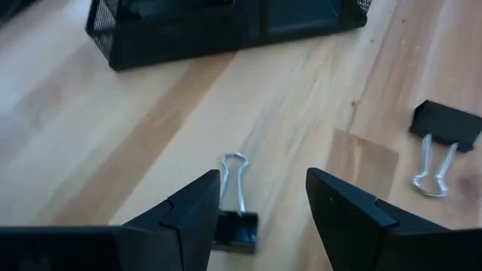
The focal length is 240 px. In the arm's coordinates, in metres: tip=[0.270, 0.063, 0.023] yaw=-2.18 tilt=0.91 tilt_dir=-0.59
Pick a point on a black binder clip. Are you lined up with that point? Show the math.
Black binder clip: pixel (446, 125)
Spot straight below the gripper: (262, 203)
Offset right in the picture: about 0.111 m
Offset up in the picture: about 0.041 m
Picture right, in the arm's axes = (cos(yaw), sin(yaw)) = (cos(-2.18), sin(-2.18)) = (-0.572, -0.820)
Picture up, in the arm's axes = (-sin(yaw), cos(yaw)) = (0.820, -0.572)
Move = offset right * picture right + offset up * picture up = 0.111 * (-0.572, -0.820) + 0.041 * (0.820, -0.572) = (-0.030, -0.114) m
Goal = tip + move = (0.270, 0.063) + (-0.030, -0.114) = (0.240, -0.051) m
Distance to move = sqrt((-0.030)^2 + (-0.114)^2) = 0.118 m
Lined up (within 0.02 m)? 0.118 >= 0.02, so no
